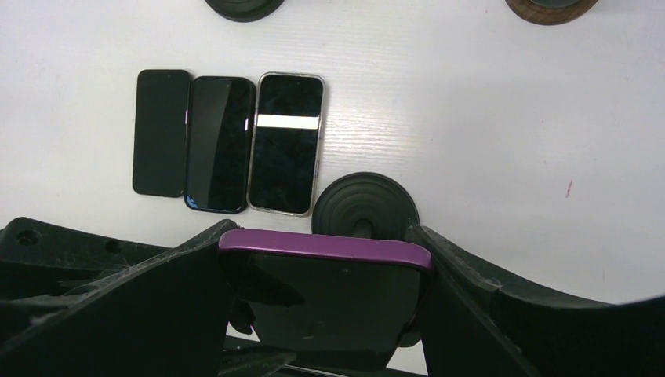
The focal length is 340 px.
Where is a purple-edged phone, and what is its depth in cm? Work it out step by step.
Position in the image: (331, 290)
Edge pixels: (236, 294), (416, 308)
Apparent size = sqrt((416 - 236)^2 + (308 - 294)^2) = 181 px
Real size ≈ 6.4 cm
Depth = focal length * real size / apparent size = 340 * 6.4 / 181 = 12.0 cm
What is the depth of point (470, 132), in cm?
34.2
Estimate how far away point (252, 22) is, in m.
0.377
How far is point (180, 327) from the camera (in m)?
0.086
